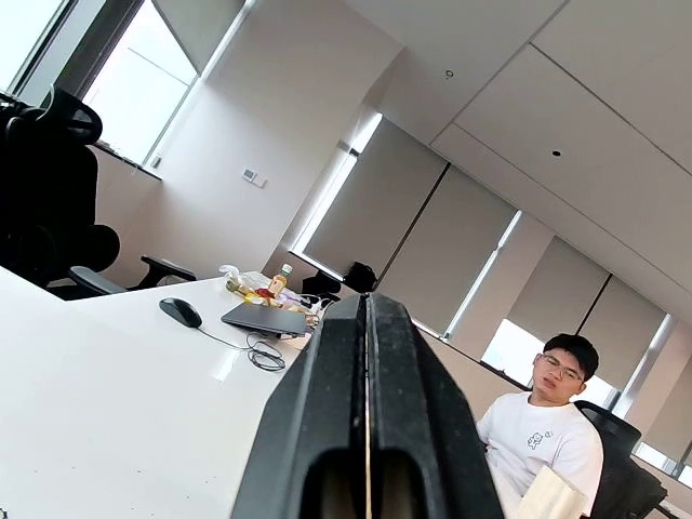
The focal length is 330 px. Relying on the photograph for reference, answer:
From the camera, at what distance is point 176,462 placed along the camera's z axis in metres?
0.374

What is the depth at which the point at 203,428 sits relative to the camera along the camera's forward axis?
0.451 metres

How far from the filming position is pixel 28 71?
1298 millimetres

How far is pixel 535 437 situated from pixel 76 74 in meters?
2.392

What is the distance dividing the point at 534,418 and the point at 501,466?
223mm

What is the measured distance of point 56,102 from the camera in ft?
3.289

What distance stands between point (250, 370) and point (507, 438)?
1.098 m

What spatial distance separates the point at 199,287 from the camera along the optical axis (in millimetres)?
1073

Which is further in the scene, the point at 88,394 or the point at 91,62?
the point at 91,62

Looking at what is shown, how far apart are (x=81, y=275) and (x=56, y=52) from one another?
3.541 ft

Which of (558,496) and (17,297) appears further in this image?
(17,297)

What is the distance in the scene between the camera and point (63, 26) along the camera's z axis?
4.325ft

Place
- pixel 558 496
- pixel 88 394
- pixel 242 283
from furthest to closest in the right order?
pixel 242 283 > pixel 88 394 > pixel 558 496

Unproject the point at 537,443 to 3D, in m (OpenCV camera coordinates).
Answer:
(0.646, 0.587, 1.187)

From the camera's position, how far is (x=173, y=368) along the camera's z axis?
54.6cm

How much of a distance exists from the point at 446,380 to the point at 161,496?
38.6 centimetres

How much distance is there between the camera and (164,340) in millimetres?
621

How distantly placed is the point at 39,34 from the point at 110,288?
115.7 centimetres

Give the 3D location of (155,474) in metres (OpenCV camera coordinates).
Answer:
(-0.211, 0.201, 0.343)

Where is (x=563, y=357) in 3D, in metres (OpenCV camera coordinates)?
(0.757, 0.283, 1.216)

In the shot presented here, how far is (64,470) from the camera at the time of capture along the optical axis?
0.954 feet

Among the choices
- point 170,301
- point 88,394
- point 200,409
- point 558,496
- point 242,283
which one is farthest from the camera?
point 242,283

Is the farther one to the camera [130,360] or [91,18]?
[91,18]
